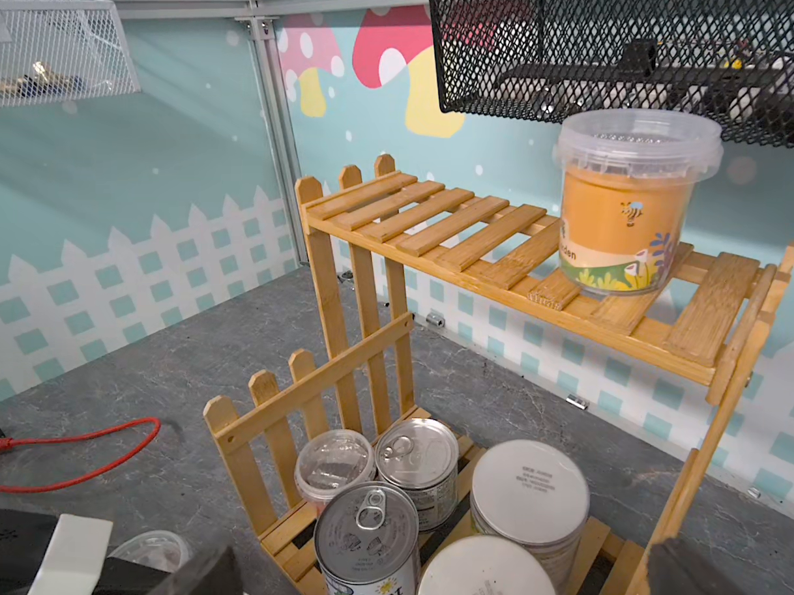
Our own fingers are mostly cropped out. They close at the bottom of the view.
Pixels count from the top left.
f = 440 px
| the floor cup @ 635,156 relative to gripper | right: 3.0in / up: 2.7in / forward: 4.8in |
